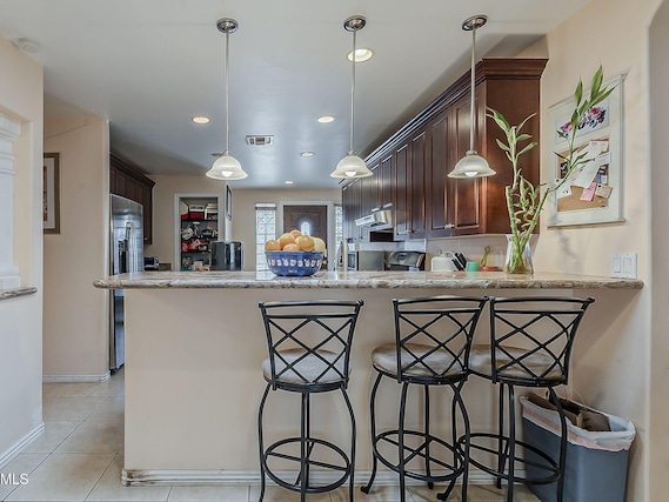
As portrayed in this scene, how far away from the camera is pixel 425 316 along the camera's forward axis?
203cm

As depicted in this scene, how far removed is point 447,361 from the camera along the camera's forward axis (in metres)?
1.69

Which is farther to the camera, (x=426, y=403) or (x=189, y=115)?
(x=189, y=115)

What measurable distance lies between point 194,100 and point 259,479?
273cm

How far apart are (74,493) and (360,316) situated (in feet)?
5.56

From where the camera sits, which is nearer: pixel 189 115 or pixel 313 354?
pixel 313 354

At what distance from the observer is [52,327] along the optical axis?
3404 millimetres

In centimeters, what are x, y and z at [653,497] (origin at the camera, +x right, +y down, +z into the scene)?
(139, 108, 170)

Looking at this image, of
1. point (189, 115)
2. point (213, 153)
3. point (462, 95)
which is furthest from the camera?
point (213, 153)

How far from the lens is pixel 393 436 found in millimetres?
2024

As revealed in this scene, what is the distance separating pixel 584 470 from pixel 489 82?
6.82ft

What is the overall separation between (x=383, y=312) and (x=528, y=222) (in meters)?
1.06

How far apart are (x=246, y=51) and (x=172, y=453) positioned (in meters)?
2.35

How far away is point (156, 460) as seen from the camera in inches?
76.5

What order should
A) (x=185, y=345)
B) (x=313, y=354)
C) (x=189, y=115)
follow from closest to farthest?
(x=313, y=354), (x=185, y=345), (x=189, y=115)

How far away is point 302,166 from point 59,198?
2955 mm

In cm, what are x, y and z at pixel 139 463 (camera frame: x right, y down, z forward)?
(-102, 111, 193)

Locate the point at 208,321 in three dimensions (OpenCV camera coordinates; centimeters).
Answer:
(-67, 37, 197)

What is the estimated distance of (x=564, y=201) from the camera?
214 cm

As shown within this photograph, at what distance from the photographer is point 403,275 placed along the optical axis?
2050 mm

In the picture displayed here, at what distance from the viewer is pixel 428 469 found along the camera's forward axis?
175 centimetres

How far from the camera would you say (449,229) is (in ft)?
8.94

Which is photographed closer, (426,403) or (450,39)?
(426,403)
